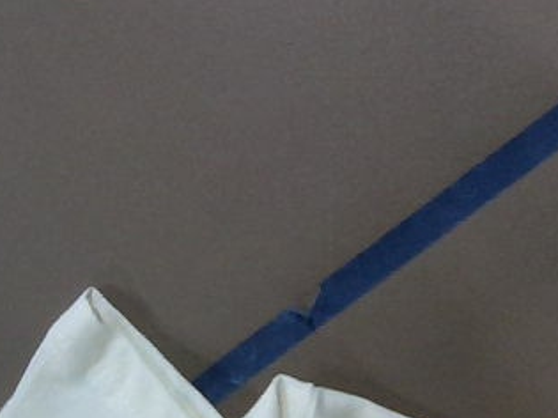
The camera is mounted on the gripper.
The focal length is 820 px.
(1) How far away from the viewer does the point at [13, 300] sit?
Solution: 26.0 centimeters.
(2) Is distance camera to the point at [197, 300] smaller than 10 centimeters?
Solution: No.
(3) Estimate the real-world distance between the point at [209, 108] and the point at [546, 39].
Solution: 9.8 centimeters.
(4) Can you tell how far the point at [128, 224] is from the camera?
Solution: 25.1 centimeters.
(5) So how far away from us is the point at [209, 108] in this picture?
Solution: 24.5 centimeters.
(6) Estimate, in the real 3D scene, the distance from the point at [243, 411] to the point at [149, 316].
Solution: 4.0 centimeters.
